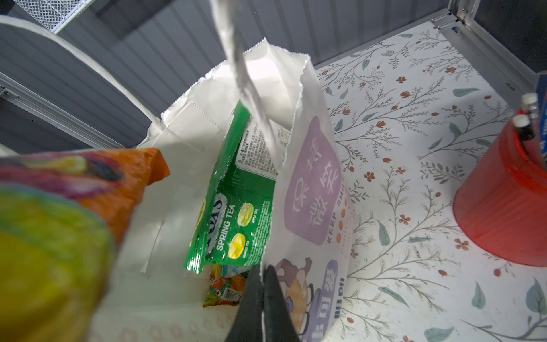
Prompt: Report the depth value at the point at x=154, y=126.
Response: Depth: 176 mm.

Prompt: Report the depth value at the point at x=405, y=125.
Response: Depth: 344 mm.

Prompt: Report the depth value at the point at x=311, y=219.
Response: Depth: 121 mm.

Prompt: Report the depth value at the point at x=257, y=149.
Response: Depth: 161 mm.

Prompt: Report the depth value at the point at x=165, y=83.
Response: Depth: 605 mm.

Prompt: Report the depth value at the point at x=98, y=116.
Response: Depth: 712 mm.

